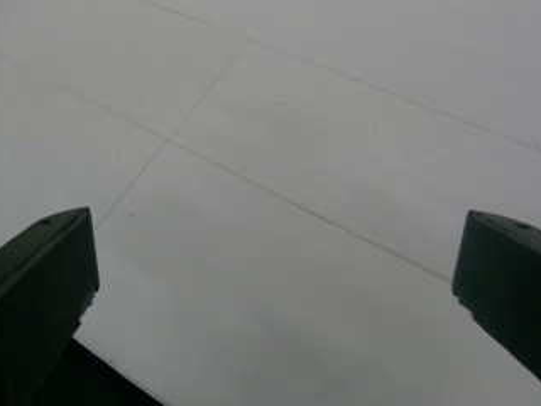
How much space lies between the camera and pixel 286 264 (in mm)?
178

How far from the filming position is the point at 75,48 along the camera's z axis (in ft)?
0.784

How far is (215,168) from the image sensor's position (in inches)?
7.89

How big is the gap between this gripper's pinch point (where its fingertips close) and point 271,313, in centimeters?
7.1

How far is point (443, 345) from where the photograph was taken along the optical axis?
0.540ft

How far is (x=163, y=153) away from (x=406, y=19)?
0.184 m

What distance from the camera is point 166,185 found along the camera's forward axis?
195 millimetres

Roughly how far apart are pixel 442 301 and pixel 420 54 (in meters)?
0.152

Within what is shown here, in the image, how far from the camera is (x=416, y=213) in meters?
0.191

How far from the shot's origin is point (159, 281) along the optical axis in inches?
6.81

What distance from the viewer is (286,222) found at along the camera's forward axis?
0.188 metres

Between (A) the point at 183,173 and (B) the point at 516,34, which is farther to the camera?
(B) the point at 516,34

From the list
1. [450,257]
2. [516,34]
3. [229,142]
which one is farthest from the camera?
[516,34]

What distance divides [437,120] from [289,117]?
83mm

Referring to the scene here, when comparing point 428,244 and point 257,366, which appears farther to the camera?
point 428,244

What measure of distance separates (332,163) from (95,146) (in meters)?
0.135

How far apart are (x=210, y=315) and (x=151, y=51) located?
0.577ft

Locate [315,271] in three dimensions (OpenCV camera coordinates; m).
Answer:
(0.021, 0.033, 0.177)

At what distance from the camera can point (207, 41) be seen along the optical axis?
24.2 centimetres

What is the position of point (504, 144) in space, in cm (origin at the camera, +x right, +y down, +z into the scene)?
(12.6, -3.2, 20.9)

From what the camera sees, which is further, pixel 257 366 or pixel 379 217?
pixel 379 217

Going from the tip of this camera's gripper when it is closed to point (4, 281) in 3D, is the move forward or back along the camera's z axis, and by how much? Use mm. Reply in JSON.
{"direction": "back", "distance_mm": 55}

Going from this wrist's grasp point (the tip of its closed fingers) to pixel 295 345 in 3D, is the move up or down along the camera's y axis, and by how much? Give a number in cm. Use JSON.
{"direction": "down", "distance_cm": 5.6}

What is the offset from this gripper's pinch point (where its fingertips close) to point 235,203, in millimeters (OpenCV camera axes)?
(-18, -6, 79)

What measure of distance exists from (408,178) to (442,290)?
0.058 m

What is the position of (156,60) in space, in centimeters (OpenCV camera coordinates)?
(-7.5, -9.4, 23.5)

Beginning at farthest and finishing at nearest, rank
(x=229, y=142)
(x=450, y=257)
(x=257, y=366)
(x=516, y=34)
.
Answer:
(x=516, y=34) → (x=229, y=142) → (x=450, y=257) → (x=257, y=366)
